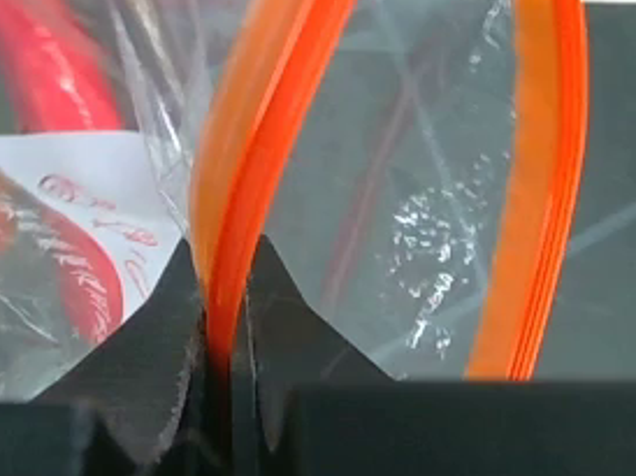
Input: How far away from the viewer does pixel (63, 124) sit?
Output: 24.3 cm.
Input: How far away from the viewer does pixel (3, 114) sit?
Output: 23.9 cm.
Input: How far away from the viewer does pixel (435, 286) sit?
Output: 30.7 cm.
